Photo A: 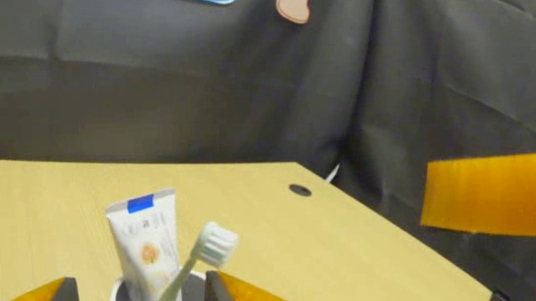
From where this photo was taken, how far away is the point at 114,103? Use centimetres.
Depth: 64.6 centimetres.
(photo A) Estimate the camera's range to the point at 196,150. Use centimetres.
Depth: 84.6 centimetres.
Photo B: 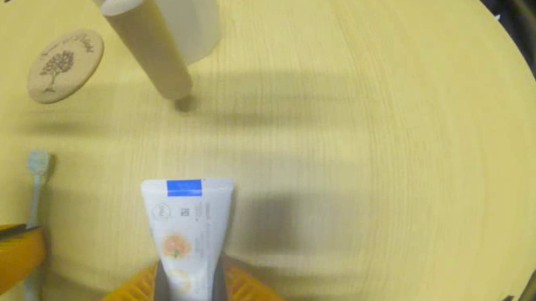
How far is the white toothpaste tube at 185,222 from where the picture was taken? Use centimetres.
Depth: 12.8 centimetres.
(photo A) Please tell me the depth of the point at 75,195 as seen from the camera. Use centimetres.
Approximately 45.0 centimetres.
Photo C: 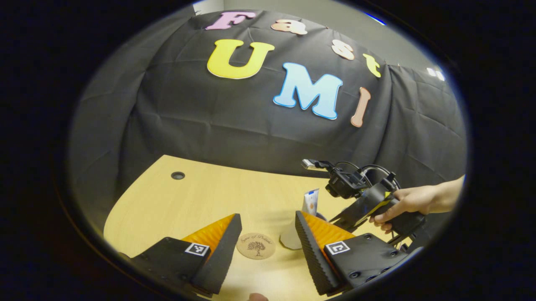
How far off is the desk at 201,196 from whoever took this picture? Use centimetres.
The desk at 201,196 sits about 44.0 centimetres away.
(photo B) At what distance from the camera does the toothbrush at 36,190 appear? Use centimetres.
About 13.3 centimetres from the camera.
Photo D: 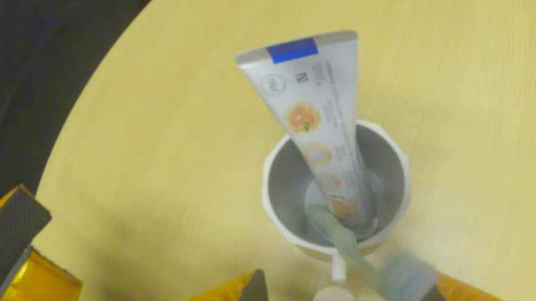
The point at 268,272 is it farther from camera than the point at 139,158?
no
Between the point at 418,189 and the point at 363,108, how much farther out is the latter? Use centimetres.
Depth difference is 3.6 centimetres.
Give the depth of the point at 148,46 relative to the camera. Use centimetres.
Its depth is about 38.8 centimetres.
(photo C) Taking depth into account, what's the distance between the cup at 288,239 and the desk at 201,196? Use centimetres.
Just about 35.3 centimetres.
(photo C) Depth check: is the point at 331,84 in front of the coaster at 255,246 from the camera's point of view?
no
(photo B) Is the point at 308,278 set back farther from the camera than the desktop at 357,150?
no
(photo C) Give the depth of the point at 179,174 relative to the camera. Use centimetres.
52.7 centimetres.
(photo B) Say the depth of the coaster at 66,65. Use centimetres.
16.5 centimetres from the camera.
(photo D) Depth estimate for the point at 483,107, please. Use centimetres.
Roughly 23.0 centimetres.
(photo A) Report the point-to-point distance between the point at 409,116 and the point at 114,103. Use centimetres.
Just about 102.4 centimetres.
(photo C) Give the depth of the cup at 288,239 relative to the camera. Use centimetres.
That's 31.1 centimetres.
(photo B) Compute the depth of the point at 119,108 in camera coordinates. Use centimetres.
Approximately 16.0 centimetres.
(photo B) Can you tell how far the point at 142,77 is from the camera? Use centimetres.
Maybe 16.8 centimetres.
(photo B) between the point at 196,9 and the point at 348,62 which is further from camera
Looks like the point at 348,62.
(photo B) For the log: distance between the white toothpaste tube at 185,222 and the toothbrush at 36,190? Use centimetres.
Straight line: 12.8 centimetres.
